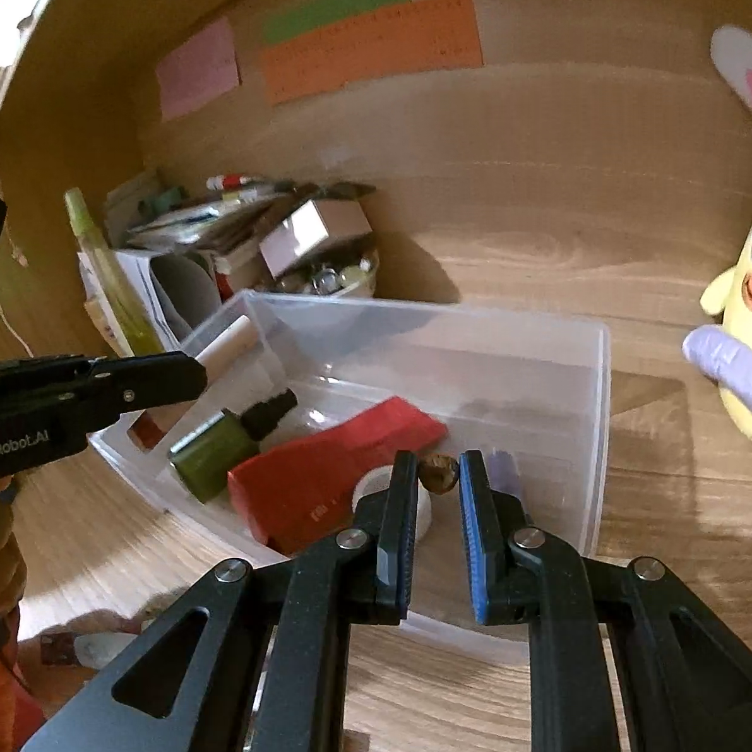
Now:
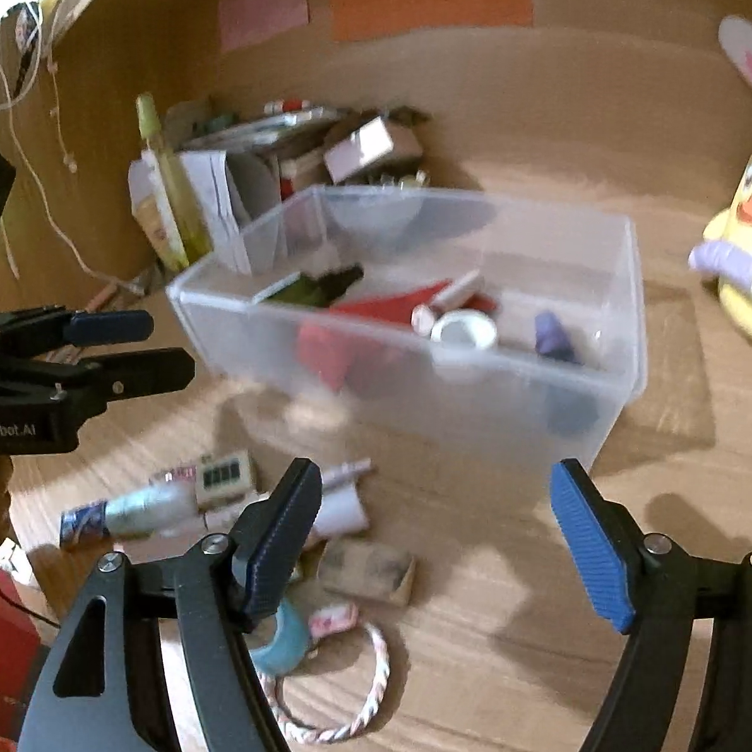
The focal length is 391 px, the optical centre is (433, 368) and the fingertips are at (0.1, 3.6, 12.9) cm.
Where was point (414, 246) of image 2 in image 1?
[364, 343]
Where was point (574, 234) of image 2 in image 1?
[536, 348]
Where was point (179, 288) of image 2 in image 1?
[100, 440]
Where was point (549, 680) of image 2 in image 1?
out of view
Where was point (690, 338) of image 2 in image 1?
[681, 454]
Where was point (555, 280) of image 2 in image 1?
[517, 399]
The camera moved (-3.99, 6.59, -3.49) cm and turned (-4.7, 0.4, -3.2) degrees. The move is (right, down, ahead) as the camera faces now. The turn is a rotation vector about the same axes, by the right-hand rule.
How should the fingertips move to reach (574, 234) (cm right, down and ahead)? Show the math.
Match in image 1: (536, 348)
Lens distortion: too large to triangulate
Depth by eye ≈ 24.3 cm
Right of the camera ≈ 9.7 cm
Down from the camera ≈ -9.1 cm
From the fingertips = (right, down, depth) - fingertips = (9.7, -9.1, 24.3) - (0.1, 3.6, 12.9) = (9.6, -12.7, 11.4) cm
If I closed now, would that point be between the fingertips? no
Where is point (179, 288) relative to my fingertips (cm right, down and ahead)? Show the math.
Match in image 1: (100, 440)
Lens distortion: too large to triangulate
Depth by eye ≈ 19.9 cm
Right of the camera ≈ -15.6 cm
Down from the camera ≈ -4.9 cm
From the fingertips = (right, down, depth) - fingertips = (-15.6, -4.9, 19.9) - (0.1, 3.6, 12.9) = (-15.7, -8.5, 7.0) cm
If I closed now, would that point be between the fingertips? no
